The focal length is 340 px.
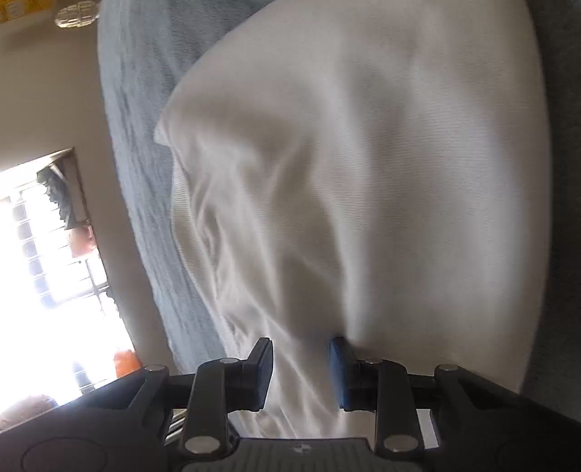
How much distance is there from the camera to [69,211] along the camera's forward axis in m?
1.331

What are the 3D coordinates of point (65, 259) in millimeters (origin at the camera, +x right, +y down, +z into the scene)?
(-1425, 120, 1784)

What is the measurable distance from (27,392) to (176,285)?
2333 mm

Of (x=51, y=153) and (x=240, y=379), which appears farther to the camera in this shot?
(x=51, y=153)

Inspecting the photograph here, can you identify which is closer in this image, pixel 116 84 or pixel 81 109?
pixel 116 84

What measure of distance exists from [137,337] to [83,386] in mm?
1002

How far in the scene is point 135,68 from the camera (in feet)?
0.818

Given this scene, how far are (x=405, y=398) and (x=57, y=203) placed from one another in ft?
5.723

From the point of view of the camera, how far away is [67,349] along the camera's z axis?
183.3 cm

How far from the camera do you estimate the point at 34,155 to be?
1095mm

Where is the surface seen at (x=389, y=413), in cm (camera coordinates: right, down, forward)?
(2.1, 3.8, 6.3)

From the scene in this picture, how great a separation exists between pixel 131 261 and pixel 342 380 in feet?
4.985

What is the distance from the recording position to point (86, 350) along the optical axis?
1901 millimetres

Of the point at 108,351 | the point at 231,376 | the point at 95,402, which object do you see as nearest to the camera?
the point at 95,402

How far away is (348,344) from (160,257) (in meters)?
0.318

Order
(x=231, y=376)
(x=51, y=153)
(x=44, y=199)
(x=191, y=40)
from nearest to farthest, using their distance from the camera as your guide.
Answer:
(x=231, y=376) < (x=191, y=40) < (x=51, y=153) < (x=44, y=199)

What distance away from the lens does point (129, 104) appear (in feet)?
1.003

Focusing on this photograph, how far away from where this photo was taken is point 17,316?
1631 mm

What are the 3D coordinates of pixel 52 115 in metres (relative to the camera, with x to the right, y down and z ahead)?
(-1.001, -0.524, 1.094)

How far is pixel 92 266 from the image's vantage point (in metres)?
1.863

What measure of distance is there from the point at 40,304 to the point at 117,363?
733mm

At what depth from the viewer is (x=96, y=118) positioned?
1.193 metres

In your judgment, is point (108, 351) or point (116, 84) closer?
point (116, 84)
